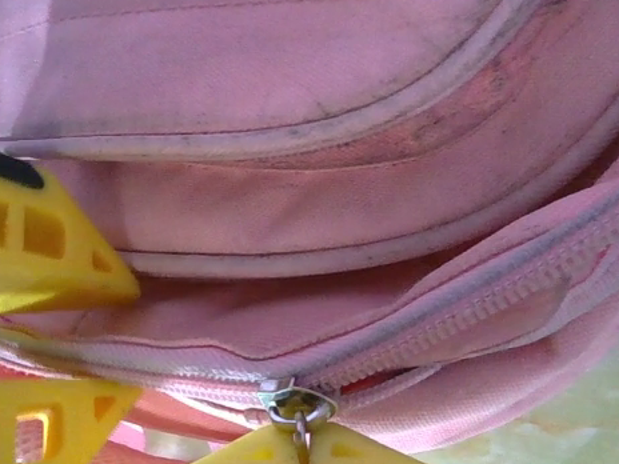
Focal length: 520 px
Prompt: Is point 148,246 more distant from the camera than 8 inches? Return a boolean.
Response: false

Prompt: Compute the depth of point 294,100 in camera coordinates. [inches] Roughly is fine.
Response: ~4 inches

Prompt: How far off is point 126,362 from whoever took this picture, in inches? Roughly is fine.
Response: ~4 inches

Prompt: For this image, determine the depth of point 580,74. [inches] Roughly is fine.
Response: ~4 inches

